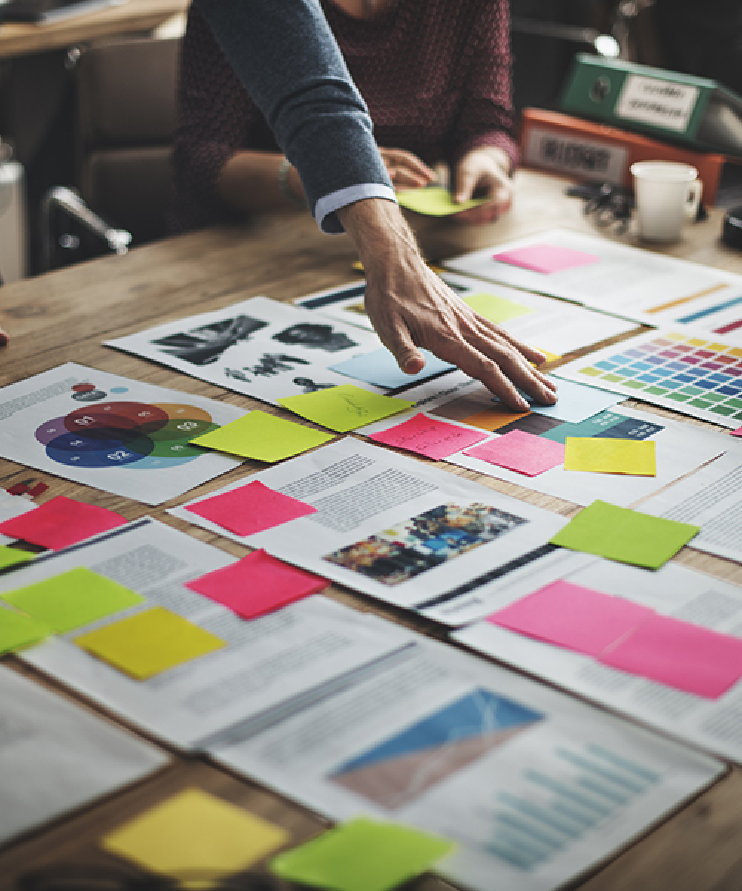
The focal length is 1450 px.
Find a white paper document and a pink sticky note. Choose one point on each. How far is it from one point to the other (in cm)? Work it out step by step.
White paper document: at (396, 529), depth ≈ 104.7 cm
Pink sticky note: at (572, 617), depth ≈ 95.4 cm
Gap in the image plane ≈ 12.5 cm
Depth gap = 104.7 − 95.4 = 9.3 cm
Total distance = √(gap in the image plane² + depth gap²) = √(12.5² + 9.3²) = 15.6 cm
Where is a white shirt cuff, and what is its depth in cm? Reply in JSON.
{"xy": [345, 201], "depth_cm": 134.8}
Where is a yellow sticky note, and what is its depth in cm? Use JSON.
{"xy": [195, 836], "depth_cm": 80.3}
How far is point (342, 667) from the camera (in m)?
0.907
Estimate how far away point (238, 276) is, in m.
1.577
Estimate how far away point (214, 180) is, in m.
1.763
